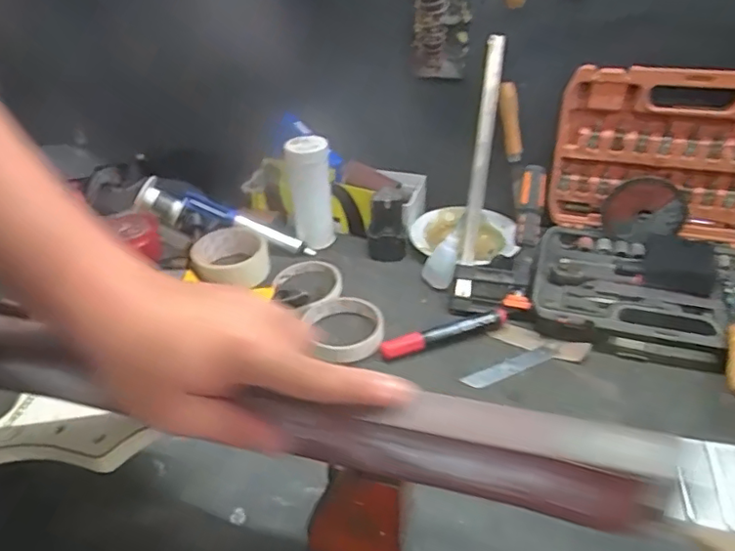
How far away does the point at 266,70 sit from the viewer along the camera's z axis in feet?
2.653

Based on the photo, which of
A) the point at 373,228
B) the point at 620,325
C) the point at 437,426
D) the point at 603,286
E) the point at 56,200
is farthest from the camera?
the point at 373,228

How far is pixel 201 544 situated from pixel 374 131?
572mm

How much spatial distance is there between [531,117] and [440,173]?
137mm

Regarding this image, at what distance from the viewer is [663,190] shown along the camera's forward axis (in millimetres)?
639

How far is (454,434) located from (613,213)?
1.638 ft

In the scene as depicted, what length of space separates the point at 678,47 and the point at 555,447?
0.537 meters

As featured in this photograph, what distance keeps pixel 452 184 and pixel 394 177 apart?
0.080 meters

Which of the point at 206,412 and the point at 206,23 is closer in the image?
the point at 206,412

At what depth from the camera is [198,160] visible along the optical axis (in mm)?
909

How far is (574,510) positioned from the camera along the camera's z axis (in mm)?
289

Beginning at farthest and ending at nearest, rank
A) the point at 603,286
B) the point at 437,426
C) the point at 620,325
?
the point at 603,286, the point at 620,325, the point at 437,426

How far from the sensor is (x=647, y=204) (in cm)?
65.8

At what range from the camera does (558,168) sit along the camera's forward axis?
68.3 cm

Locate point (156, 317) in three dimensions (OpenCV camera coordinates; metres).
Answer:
(-0.118, 0.024, 0.312)

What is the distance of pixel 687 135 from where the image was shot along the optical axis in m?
0.627

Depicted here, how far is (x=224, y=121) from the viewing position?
0.874 meters

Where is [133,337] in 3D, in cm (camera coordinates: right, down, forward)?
(-13.0, 3.4, 31.0)

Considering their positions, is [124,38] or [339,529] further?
[124,38]

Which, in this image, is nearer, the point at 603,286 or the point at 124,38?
the point at 603,286

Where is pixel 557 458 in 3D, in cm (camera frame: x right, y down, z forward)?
(9.1, 8.7, 27.0)

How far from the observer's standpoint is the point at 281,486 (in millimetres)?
446

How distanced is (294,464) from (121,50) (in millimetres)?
704
